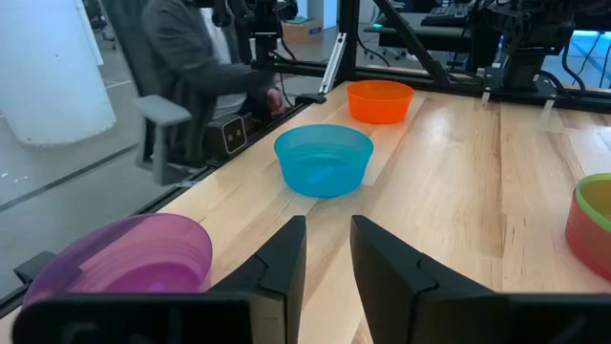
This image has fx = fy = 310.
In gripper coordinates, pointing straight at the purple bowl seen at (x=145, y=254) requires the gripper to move down.
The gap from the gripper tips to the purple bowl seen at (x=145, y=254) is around 224 millimeters.
